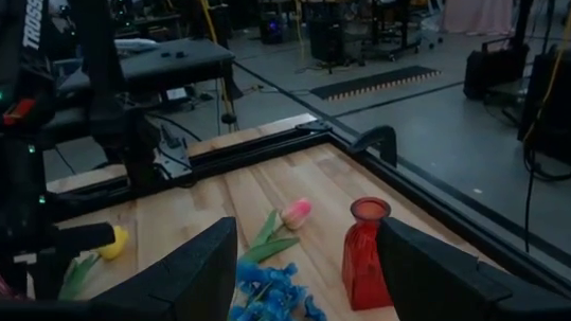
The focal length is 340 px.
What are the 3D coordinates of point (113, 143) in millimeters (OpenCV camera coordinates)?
(-280, -28, 556)

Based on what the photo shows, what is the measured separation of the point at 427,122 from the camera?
266.8 centimetres

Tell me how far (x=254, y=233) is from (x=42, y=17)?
36.5 centimetres

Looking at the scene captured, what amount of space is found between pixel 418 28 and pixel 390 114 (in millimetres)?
2655

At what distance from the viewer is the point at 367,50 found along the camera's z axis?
15.193 ft

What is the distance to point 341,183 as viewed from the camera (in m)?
0.56

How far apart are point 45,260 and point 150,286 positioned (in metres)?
0.36

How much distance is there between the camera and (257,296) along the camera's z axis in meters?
0.35

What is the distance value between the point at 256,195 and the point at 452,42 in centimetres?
505.1

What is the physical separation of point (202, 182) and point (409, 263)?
56.6cm

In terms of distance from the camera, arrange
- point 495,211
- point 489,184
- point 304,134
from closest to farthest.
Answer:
1. point 304,134
2. point 495,211
3. point 489,184

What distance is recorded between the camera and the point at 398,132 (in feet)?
8.42

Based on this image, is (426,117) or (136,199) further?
(426,117)

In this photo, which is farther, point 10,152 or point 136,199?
point 136,199

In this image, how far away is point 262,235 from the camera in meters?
0.46

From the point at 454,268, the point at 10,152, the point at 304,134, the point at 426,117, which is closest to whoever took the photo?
the point at 454,268

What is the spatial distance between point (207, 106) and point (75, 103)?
8.879 feet

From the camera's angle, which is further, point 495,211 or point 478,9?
point 478,9

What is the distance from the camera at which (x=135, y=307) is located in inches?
2.07

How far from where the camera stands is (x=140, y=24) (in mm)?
3359

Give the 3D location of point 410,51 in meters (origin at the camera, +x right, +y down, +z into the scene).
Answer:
(1.637, -1.430, 4.587)

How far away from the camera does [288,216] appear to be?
469 millimetres

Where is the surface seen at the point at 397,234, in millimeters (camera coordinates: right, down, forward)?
(30, 20, 92)
